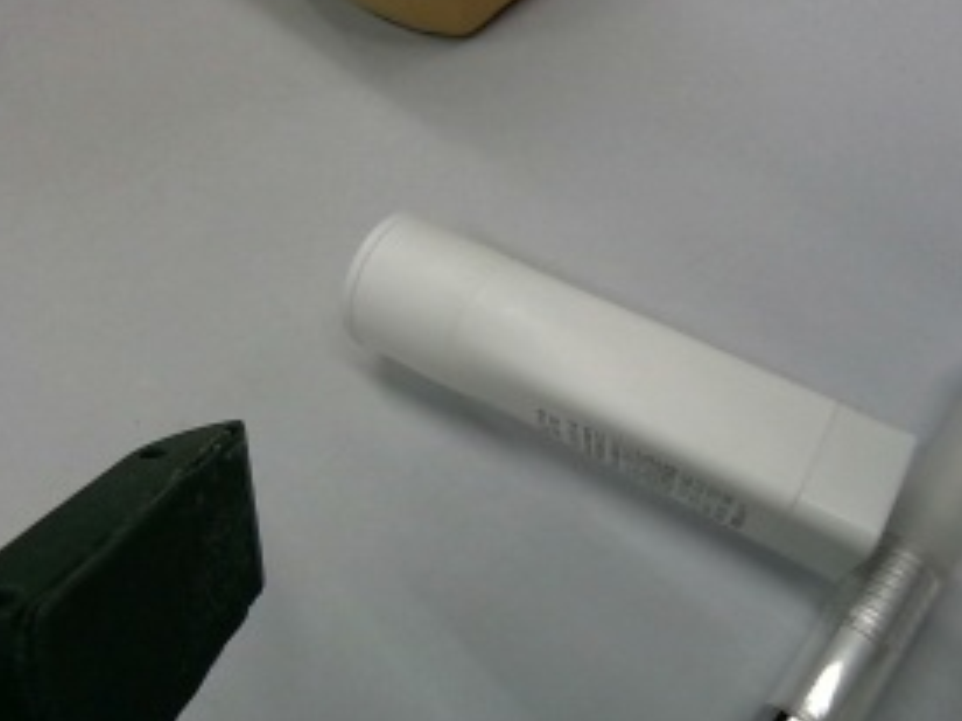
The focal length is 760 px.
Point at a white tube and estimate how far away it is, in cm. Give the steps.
Position in the image: (739, 442)
Edge pixels: (356, 266), (885, 513)
Span in pixels = √((885 - 356)² + (513 - 266)²) = 584 px
Physical span ≈ 8.5 cm
Depth = focal length × physical span / span in pixels = 760 × 8.5 / 584 = 11.1 cm
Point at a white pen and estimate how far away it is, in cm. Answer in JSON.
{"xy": [809, 719], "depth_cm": 9.7}
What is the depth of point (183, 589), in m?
0.074
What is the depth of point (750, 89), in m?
0.161
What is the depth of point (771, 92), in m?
0.160
